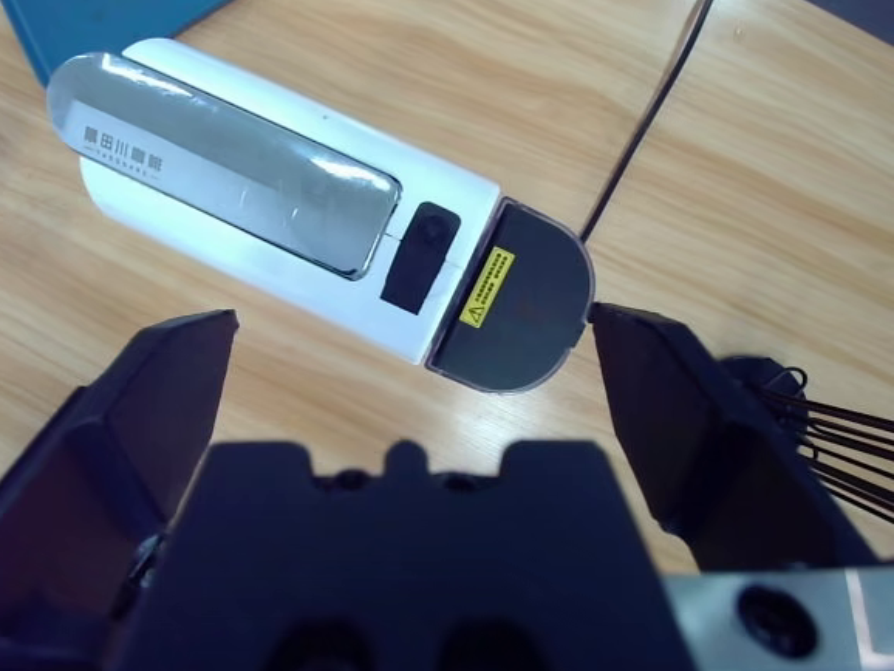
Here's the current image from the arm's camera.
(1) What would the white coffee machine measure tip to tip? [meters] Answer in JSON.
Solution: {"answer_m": 0.289}
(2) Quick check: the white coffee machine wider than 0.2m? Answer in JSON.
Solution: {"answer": false}
